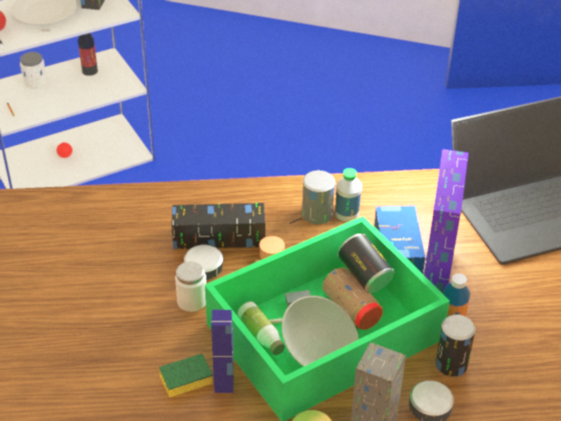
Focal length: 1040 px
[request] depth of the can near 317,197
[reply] ~2.38 m.
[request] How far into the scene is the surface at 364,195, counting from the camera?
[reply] ~2.52 m.
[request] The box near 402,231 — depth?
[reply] ~2.35 m.
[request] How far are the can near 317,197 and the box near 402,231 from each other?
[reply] ~0.21 m.
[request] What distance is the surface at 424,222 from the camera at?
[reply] ~2.45 m.
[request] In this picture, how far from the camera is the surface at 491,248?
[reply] ~2.37 m.
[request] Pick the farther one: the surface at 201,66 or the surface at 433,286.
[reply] The surface at 201,66.
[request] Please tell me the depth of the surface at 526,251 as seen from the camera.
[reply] ~2.37 m.
